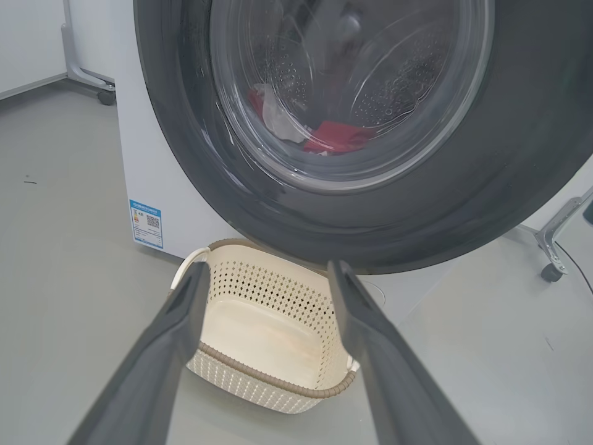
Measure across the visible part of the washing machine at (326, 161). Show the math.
Physical size: about 54.7 cm
Endpoints: (123, 161), (585, 161)
Size in the image = 585 - 123 = 462 px
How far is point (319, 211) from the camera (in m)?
0.414
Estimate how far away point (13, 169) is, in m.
0.606
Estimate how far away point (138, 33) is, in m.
0.351
